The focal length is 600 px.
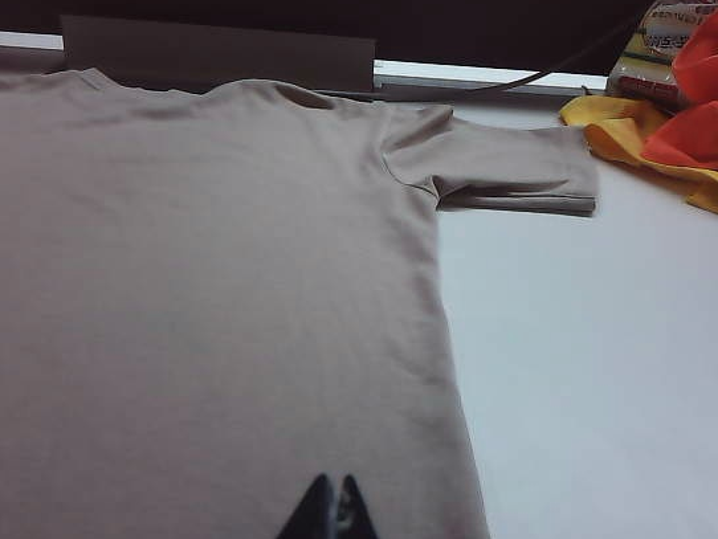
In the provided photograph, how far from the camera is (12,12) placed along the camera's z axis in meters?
0.724

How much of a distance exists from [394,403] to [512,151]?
37.8 cm

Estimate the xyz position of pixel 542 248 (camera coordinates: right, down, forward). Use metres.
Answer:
(0.138, -0.016, 0.448)

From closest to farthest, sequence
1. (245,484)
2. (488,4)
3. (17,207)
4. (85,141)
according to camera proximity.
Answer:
1. (245,484)
2. (17,207)
3. (85,141)
4. (488,4)

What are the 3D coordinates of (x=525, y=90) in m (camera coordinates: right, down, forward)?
(0.224, -0.241, 0.798)

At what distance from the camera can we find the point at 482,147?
1.984ft

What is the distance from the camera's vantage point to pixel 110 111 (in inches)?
24.18

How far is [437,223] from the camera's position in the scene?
454 mm

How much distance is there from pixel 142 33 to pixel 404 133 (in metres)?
0.347

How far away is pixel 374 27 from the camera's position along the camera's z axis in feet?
2.356

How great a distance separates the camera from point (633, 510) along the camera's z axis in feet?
0.852

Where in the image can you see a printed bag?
(698, 8)

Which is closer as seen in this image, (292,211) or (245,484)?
(245,484)

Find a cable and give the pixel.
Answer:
(535, 77)

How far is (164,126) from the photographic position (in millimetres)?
599

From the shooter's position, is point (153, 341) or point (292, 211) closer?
point (153, 341)

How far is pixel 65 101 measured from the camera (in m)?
0.634

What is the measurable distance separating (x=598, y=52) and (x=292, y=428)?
653mm

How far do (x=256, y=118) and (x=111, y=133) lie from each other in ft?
0.454
